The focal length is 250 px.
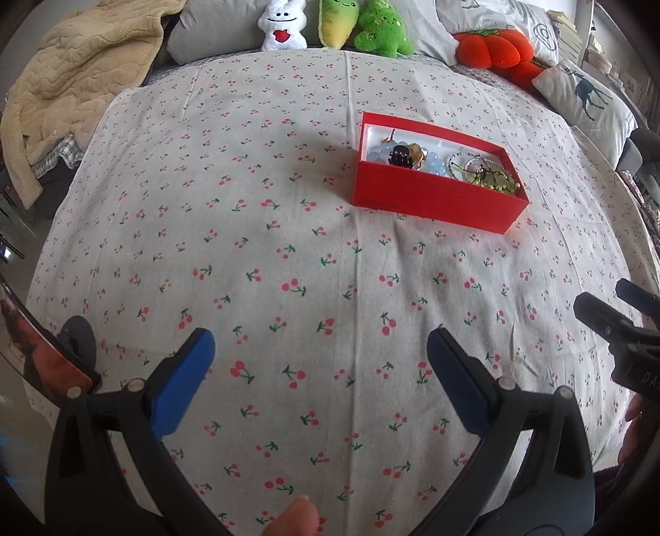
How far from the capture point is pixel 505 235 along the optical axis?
225 mm

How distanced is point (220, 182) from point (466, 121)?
0.403 meters

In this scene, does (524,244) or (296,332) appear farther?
(524,244)

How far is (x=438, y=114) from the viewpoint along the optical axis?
1.082 feet

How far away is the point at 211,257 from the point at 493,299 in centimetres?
25.1

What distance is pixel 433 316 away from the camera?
0.597ft

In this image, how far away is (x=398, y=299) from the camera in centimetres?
19.0

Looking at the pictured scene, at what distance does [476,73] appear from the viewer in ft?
1.682

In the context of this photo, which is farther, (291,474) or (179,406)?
(291,474)

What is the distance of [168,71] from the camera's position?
0.551 m

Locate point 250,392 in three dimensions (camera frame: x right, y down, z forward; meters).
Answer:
(-0.046, 0.089, 0.149)

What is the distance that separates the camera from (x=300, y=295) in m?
0.190

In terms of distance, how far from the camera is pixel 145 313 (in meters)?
0.178

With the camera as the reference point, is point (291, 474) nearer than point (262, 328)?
Yes

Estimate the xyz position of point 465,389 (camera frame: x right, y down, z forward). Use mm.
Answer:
(50, 44, 68)

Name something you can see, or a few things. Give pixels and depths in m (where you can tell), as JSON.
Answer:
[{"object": "red box", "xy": [433, 202], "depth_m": 0.215}, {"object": "beige blanket", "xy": [74, 74]}, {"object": "cherry-print bed sheet", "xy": [288, 248], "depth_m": 0.206}]

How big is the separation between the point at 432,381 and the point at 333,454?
0.278 ft

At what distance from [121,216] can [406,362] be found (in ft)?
1.093
